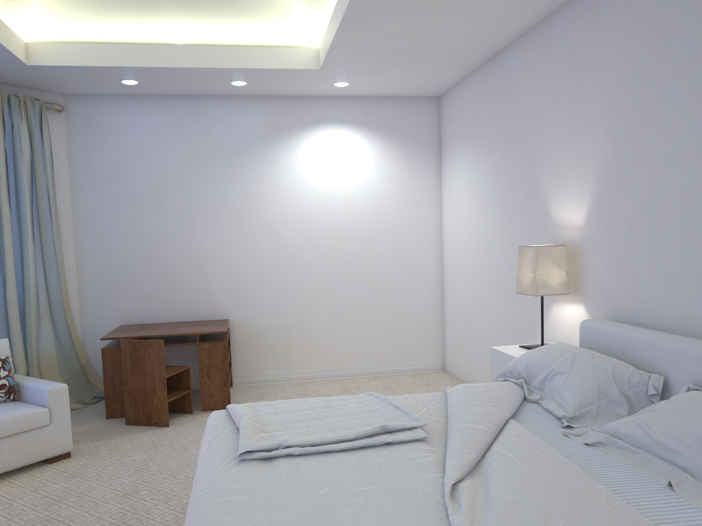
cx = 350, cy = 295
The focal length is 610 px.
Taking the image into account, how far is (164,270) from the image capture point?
517 centimetres

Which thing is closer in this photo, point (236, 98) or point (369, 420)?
point (369, 420)

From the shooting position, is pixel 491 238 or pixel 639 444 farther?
pixel 491 238

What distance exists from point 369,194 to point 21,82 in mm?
2850

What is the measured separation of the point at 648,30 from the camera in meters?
2.67

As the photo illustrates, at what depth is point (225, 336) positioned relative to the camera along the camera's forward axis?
4.78 metres

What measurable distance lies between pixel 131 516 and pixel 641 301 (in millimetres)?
2566

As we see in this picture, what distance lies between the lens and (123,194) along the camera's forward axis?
506cm

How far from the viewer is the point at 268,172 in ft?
17.2

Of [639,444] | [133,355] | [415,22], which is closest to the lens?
[639,444]

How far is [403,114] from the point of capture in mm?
5415

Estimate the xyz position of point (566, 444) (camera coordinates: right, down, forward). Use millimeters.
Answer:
(761, 525, 2143)

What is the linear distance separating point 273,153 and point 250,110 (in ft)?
1.34

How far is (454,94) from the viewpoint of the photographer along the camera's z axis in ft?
16.6

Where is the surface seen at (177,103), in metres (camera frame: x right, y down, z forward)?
(-1.45, -1.61, 5.08)

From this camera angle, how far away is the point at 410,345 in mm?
5606

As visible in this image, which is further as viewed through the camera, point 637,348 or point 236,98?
point 236,98

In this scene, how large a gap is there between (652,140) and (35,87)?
434 cm

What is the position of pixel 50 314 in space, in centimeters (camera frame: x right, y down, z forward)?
(-237, 15, 479)

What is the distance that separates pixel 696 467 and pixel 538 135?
7.99 ft

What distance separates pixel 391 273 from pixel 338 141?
1264 millimetres

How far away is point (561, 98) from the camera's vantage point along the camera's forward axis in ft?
11.2

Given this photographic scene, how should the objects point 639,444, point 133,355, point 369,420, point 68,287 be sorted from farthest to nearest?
point 68,287, point 133,355, point 369,420, point 639,444
